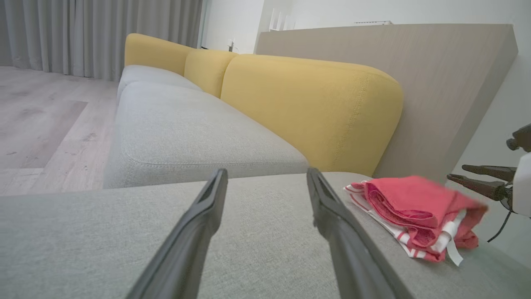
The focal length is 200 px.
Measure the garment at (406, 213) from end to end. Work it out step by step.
Real size: about 22.5 cm
Endpoints: (344, 188), (477, 241)
Size in pixels = sqrt((477 - 344)^2 + (241 - 188)^2) = 143 px
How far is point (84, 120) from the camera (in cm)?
131.7
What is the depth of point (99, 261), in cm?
15.5
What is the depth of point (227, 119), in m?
0.747
